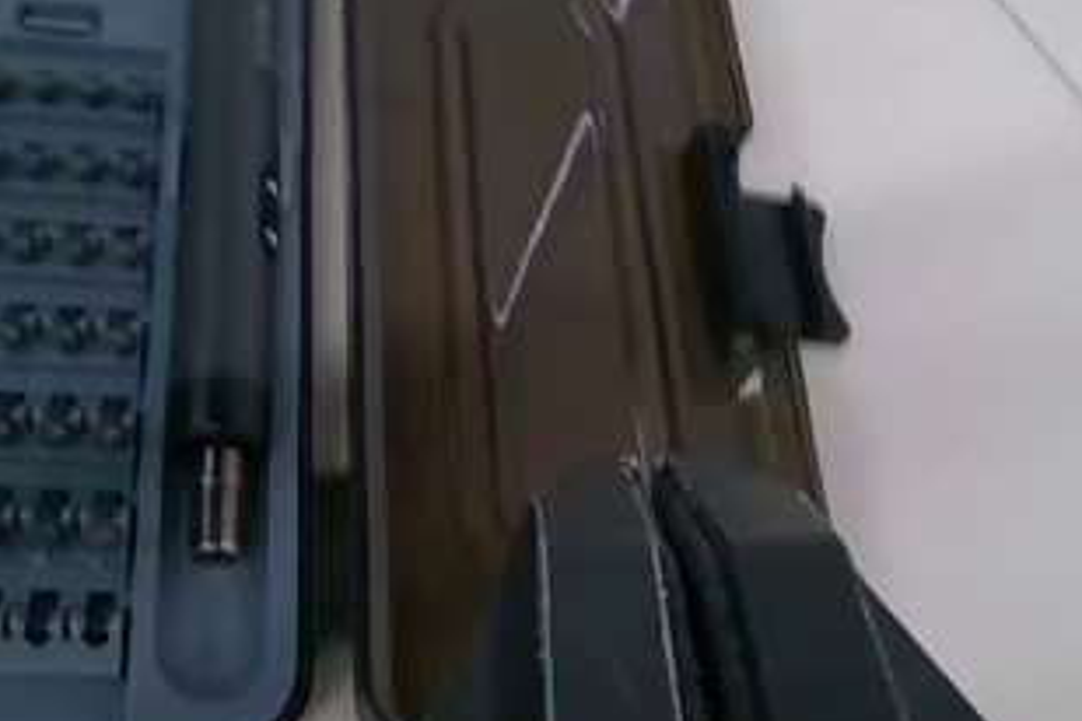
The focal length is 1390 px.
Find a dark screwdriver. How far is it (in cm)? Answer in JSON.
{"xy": [218, 390], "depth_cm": 21.4}
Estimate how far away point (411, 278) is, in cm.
25.4
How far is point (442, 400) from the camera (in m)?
0.242
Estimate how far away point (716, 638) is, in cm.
7.1
